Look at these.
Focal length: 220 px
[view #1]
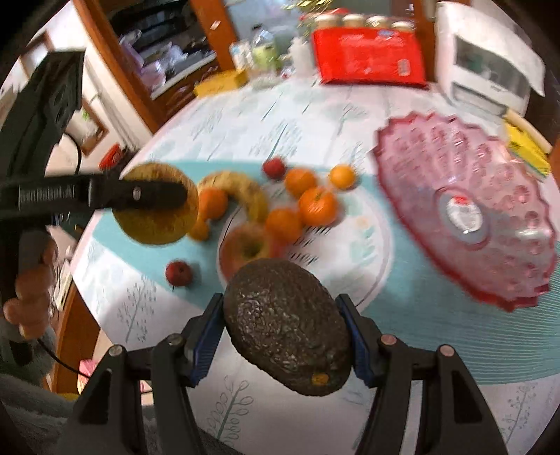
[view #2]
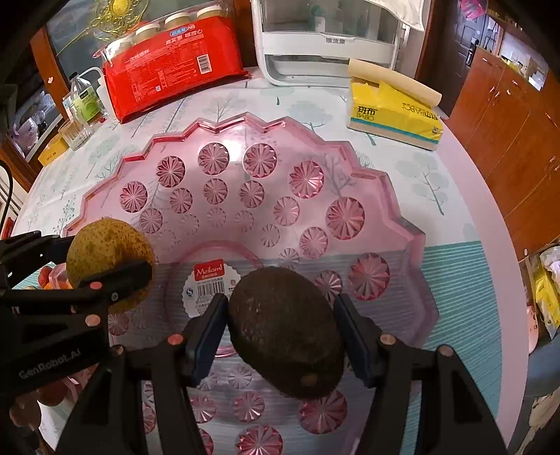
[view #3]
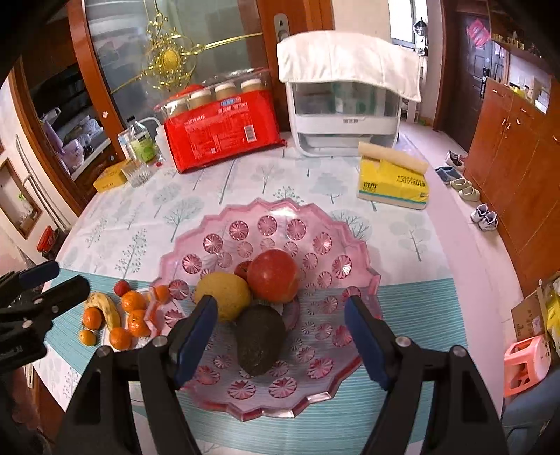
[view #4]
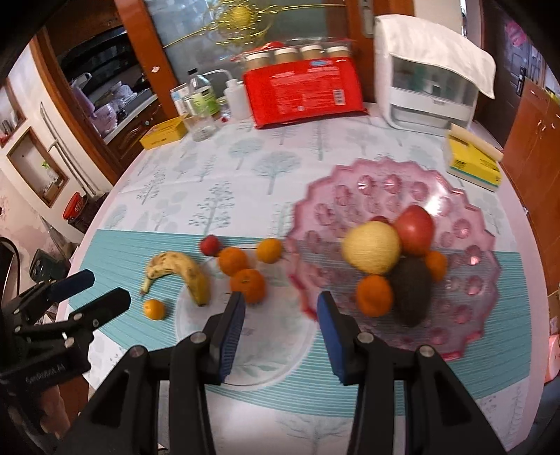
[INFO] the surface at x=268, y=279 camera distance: 28.3 centimetres.
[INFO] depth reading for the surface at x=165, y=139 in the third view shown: 52.4 centimetres.
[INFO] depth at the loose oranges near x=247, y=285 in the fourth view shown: 24.5 centimetres.
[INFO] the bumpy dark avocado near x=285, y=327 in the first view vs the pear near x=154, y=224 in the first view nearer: The bumpy dark avocado.
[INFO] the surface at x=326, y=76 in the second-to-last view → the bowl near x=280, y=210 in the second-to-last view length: 26.9 centimetres.
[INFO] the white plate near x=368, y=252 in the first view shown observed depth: 21.2 centimetres.
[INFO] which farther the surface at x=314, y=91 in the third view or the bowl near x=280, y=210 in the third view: The surface at x=314, y=91 in the third view.
